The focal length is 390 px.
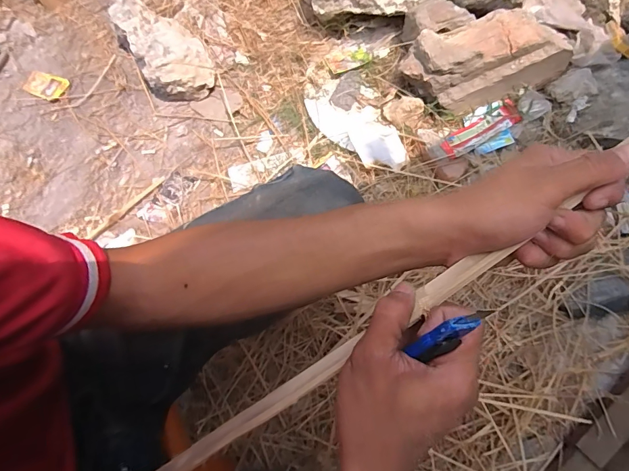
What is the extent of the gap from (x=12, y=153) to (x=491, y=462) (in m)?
1.212

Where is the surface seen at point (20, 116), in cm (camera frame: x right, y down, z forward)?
(-71.0, -29.2, 99.7)

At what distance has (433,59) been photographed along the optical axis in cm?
78.3

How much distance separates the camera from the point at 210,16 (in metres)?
1.044

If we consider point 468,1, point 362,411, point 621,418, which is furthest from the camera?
point 468,1

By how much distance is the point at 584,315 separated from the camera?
27.94 inches

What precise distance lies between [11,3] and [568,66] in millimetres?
1403

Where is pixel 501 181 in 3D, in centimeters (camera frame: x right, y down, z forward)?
(11.5, -3.3, 22.8)

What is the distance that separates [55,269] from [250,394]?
542mm

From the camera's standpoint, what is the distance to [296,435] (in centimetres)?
74.0

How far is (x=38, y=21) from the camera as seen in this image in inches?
41.00

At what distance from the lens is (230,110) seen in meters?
0.975

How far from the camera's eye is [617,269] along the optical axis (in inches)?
27.56

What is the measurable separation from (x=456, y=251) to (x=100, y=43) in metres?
1.147

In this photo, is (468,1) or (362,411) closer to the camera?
(362,411)

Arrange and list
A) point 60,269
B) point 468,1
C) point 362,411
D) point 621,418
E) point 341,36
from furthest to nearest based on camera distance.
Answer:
1. point 341,36
2. point 468,1
3. point 621,418
4. point 60,269
5. point 362,411

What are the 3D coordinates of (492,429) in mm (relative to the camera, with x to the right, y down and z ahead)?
(302, 327, 651)

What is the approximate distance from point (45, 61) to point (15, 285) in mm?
1035

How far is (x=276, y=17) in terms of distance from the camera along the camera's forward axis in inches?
40.65

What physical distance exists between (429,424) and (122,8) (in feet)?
3.589

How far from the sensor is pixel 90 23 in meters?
1.046

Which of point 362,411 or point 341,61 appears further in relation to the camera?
point 341,61

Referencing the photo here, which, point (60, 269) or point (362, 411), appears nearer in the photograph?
point (362, 411)
